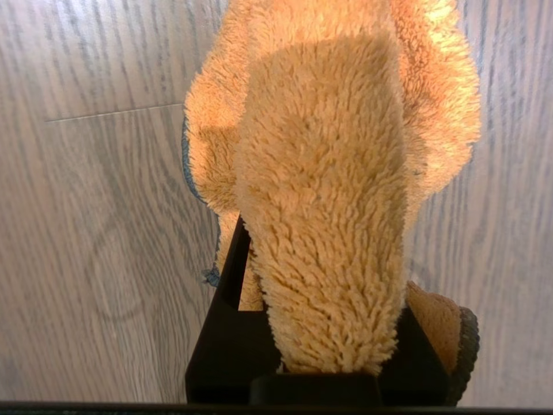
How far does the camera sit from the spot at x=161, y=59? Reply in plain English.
The camera is separated from the spot at x=161, y=59 by 9 inches.
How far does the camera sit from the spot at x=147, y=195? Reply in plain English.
The camera is separated from the spot at x=147, y=195 by 10 inches.
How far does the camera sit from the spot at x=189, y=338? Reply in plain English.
The camera is separated from the spot at x=189, y=338 by 12 inches.
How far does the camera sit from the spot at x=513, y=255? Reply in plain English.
The camera is separated from the spot at x=513, y=255 by 11 inches.
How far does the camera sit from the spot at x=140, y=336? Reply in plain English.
The camera is separated from the spot at x=140, y=336 by 12 inches.
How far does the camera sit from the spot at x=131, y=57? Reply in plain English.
The camera is separated from the spot at x=131, y=57 by 9 inches.
